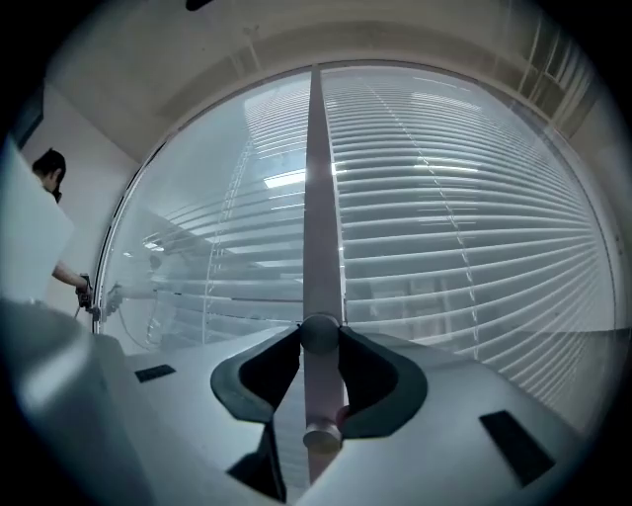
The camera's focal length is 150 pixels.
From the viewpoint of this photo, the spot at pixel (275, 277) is 16.2 cm away.
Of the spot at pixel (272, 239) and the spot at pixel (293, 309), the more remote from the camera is the spot at pixel (272, 239).
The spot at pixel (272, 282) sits 16.1 cm from the camera.
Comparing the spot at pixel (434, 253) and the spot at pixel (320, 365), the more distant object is the spot at pixel (434, 253).
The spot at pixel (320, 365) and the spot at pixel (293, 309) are 6.3 cm apart.
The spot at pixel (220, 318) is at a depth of 15.9 cm.
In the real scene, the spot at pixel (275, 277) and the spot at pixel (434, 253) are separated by 17.3 cm, point to point.
